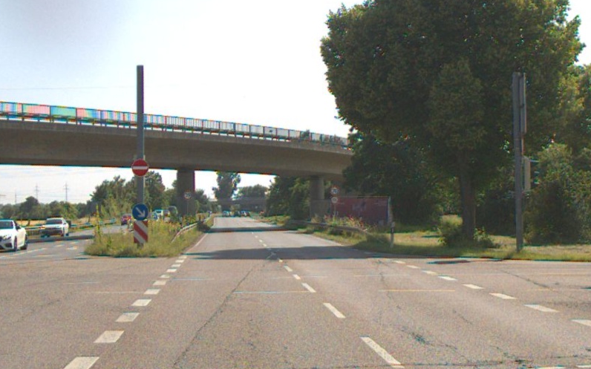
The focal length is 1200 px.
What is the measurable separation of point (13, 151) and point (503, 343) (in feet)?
213

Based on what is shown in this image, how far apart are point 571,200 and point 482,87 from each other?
17.3 meters

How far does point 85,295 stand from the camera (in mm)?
22180

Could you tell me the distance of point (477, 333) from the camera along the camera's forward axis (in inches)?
606

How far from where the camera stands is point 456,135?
50.3 metres

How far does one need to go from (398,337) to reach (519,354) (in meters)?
2.15

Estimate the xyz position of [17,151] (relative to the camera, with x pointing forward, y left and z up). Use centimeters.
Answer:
(7609, 1772, 199)

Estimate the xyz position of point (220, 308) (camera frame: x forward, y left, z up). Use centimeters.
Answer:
(1970, 125, -195)

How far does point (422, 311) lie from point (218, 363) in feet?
24.5

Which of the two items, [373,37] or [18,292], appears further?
[373,37]

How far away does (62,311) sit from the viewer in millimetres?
18798

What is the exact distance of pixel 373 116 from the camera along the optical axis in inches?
2098

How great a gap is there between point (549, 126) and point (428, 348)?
37512 millimetres

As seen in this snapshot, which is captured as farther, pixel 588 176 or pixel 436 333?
pixel 588 176

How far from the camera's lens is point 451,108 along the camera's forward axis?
163 ft

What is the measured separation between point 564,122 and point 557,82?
1.70 metres

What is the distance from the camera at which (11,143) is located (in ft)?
248

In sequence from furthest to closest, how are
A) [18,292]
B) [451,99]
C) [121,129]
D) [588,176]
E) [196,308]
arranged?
[121,129] → [588,176] → [451,99] → [18,292] → [196,308]

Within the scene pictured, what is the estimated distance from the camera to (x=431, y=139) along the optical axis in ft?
176

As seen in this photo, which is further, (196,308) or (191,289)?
(191,289)

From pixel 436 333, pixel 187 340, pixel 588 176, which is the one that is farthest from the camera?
pixel 588 176

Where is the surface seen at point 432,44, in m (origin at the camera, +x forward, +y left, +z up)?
(51.58, -5.85, 5.69)

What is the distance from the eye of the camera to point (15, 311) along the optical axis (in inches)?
744
